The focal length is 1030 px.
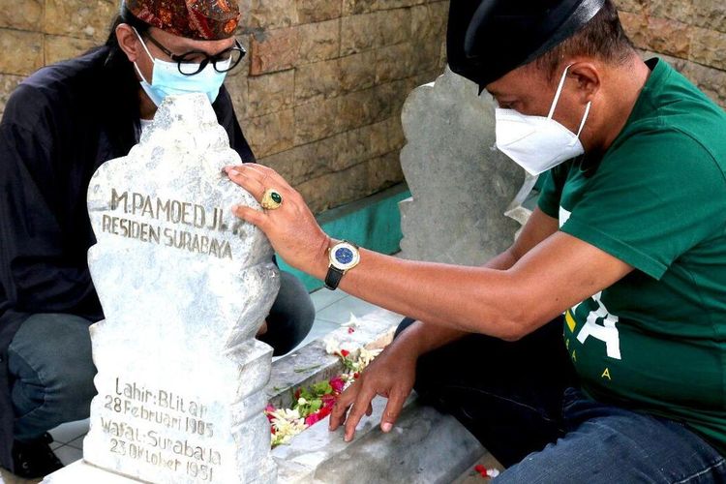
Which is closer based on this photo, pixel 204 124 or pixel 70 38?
pixel 204 124

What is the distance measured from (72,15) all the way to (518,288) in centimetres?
324

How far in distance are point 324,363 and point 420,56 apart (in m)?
3.79

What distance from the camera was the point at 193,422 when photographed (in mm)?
2531

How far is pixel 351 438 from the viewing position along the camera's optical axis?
277cm

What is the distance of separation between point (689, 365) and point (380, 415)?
96 cm

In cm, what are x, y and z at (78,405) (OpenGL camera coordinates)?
(-87, -50, -313)

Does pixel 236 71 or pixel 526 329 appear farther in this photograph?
pixel 236 71

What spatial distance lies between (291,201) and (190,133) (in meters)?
0.33

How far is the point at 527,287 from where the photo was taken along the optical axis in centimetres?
222

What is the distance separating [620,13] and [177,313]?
3.57 meters

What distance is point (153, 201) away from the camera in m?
2.46

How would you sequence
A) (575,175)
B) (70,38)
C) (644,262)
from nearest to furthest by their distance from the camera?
(644,262) → (575,175) → (70,38)

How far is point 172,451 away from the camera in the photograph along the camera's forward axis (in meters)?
2.58

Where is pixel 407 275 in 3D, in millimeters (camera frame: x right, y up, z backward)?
(98, -74, -2285)

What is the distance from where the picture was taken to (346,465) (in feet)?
8.98

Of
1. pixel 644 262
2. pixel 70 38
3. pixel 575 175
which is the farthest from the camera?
pixel 70 38

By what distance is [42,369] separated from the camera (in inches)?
119

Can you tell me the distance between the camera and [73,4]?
4.72 meters

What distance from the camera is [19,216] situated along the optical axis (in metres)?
3.01

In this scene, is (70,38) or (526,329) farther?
(70,38)

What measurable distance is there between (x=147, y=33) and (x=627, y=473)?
1.85 metres

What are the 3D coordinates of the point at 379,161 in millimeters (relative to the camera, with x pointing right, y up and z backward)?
(114, 543, -6883)
